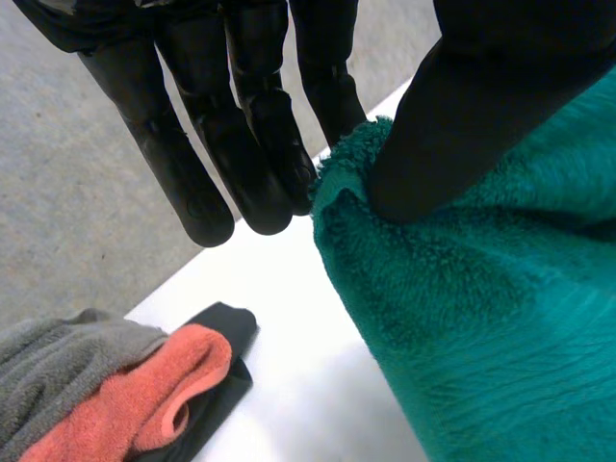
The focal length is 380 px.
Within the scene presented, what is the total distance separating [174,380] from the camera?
288 mm

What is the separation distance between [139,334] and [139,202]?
35.3 centimetres

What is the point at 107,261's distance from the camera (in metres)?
0.620

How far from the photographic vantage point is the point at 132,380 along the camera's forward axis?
291mm

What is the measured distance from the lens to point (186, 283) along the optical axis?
0.602m

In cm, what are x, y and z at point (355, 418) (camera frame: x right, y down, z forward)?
(3.1, 12.1, 24.7)

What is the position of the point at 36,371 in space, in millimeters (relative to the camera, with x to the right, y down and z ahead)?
(-212, 106, 291)

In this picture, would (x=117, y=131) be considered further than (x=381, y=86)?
No

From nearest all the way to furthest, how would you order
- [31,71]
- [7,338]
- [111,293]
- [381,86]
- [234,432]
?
[234,432]
[7,338]
[31,71]
[111,293]
[381,86]

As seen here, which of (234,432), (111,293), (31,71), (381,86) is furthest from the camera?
(381,86)

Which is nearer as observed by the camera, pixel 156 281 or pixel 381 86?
pixel 156 281

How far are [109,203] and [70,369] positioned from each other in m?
0.373

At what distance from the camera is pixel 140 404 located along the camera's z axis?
27.5cm

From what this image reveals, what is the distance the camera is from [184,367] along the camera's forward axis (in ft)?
0.968

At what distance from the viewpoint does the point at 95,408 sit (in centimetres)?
28.9

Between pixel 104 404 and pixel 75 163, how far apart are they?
1.409 feet

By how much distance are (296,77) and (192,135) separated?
0.793 feet

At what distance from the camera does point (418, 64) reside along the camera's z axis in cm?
90.7

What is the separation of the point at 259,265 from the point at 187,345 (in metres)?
0.204

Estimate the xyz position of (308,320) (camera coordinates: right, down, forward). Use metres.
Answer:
(0.000, 0.080, 0.353)

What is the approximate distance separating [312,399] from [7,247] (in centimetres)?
53.2

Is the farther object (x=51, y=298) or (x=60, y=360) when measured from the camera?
(x=51, y=298)

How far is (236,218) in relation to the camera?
0.724 meters
